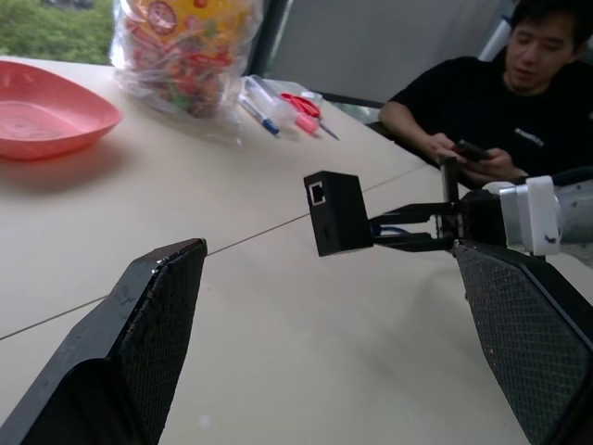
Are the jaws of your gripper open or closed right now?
Open
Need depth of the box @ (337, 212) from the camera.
9.1 inches
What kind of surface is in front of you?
A pale tabletop
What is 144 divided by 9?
16
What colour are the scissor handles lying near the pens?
The scissor handles are red.
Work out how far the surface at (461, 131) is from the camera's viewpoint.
37.5 inches
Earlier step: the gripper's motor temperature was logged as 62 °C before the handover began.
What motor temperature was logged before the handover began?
62 °C
